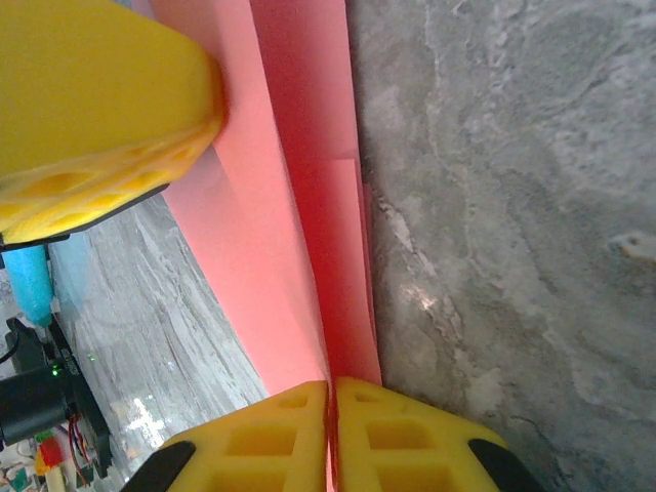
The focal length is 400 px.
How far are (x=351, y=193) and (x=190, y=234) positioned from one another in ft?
0.25

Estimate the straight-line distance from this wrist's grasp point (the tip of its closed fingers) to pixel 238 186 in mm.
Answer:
55

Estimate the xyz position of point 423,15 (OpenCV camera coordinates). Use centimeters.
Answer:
(1.5, -3.7, 6.3)

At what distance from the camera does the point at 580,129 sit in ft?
0.17

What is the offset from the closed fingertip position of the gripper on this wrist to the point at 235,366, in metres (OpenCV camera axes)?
(-0.033, 0.006, 0.044)

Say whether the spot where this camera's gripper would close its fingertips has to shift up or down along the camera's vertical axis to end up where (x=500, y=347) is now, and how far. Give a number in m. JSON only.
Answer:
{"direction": "up", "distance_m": 0.019}

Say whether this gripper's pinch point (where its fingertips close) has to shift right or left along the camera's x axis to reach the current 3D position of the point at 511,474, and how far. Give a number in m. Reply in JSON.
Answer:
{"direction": "right", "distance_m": 0.024}

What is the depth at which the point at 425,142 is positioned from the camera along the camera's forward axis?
0.07 metres

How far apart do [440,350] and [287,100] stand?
55mm

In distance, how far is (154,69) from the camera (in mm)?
67

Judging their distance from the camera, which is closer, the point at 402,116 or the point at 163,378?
the point at 402,116

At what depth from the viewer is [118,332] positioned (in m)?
0.25

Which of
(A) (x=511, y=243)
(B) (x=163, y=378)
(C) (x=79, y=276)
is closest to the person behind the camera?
(A) (x=511, y=243)

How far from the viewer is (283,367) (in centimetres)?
11.0

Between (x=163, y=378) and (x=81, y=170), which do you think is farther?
(x=163, y=378)

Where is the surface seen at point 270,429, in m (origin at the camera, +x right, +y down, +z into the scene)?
(-0.011, 0.033, 0.071)

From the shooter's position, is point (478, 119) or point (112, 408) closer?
point (478, 119)

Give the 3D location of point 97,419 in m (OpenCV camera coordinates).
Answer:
(-0.209, 0.157, 0.358)

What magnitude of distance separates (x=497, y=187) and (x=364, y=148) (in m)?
0.03

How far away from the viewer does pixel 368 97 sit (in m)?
0.07

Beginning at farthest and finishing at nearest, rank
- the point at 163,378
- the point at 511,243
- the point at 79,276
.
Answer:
1. the point at 79,276
2. the point at 163,378
3. the point at 511,243

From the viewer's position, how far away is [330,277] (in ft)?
0.28

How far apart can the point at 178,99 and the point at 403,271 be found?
0.167ft

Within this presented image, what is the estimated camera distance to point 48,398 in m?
0.39

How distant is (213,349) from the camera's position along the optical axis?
147 mm
